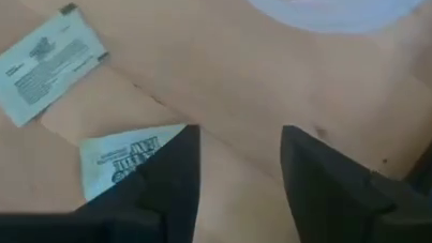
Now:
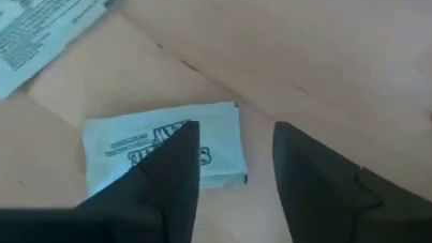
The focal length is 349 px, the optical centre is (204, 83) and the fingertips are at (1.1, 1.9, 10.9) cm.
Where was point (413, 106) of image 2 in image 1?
[304, 121]
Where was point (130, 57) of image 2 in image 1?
[115, 94]
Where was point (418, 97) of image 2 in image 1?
[307, 116]
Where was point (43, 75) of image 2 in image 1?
[51, 108]
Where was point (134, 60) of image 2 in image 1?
[118, 96]
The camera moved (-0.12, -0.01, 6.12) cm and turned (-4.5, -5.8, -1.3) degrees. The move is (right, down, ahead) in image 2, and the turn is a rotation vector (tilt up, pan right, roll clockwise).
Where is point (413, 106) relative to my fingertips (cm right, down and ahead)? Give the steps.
Same point in image 1: (304, 121)
Lens distortion: small
Corrected for the turn = (304, 121) rotated by (4.5, 5.8, 1.3) degrees = (342, 97)
Shift in x = 342 - 413 = -71 px
Pixels from centre = 342 - 204 = 138 px
Depth = (focal length · move right - pixels from centre · move ahead) / shift = (349 · (-0.12) - 138 · 6.12) / (-71) = (-41.88 - 844.56) / (-71) = -886.44 / (-71) = 12.5 cm
Right of the camera = (x - centre x) · depth / focal length = (413 - 204) · 12.5 / 349 = 7.5 cm
Down from the camera = (y - centre y) · depth / focal length = (106 - 83) · 12.5 / 349 = 0.8 cm
From the fingertips = (right, down, depth) - fingertips = (7.5, 0.8, 12.5) - (1.1, 1.9, 10.9) = (6.4, -1.1, 1.6) cm
If I closed now, would that point be between the fingertips? no
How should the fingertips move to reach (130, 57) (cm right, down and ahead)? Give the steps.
Same point in image 1: (115, 94)
Lens distortion: small
Corrected for the turn = (115, 94) rotated by (4.5, 5.8, 1.3) degrees = (152, 65)
Shift in x = 152 - 130 = 22 px
Pixels from centre = 152 - 204 = -52 px
Depth = (focal length · move right - pixels from centre · move ahead) / shift = (349 · (-0.12) - (-52) · 6.12) / 22 = (-41.88 - (-318.24)) / 22 = 276.36 / 22 = 12.6 cm
Right of the camera = (x - centre x) · depth / focal length = (130 - 204) · 12.6 / 349 = -2.7 cm
Down from the camera = (y - centre y) · depth / focal length = (57 - 83) · 12.6 / 349 = -0.9 cm
From the fingertips = (right, down, depth) - fingertips = (-2.7, -0.9, 12.6) - (1.1, 1.9, 10.9) = (-3.8, -2.8, 1.7) cm
If I closed now, would that point be between the fingertips? no
